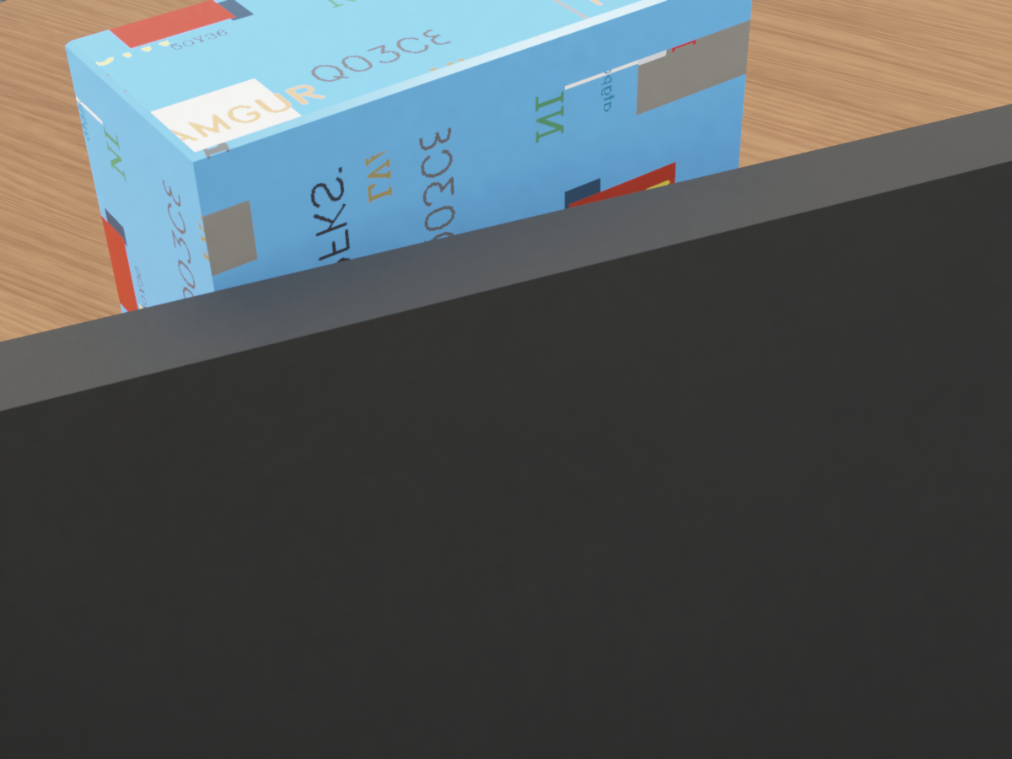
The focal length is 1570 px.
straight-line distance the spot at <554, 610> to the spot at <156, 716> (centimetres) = 6
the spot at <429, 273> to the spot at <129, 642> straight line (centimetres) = 6
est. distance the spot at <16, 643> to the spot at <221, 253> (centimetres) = 6
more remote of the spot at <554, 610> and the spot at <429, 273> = spot at <554, 610>
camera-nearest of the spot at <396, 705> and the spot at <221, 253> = spot at <221, 253>
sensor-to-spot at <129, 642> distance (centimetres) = 21
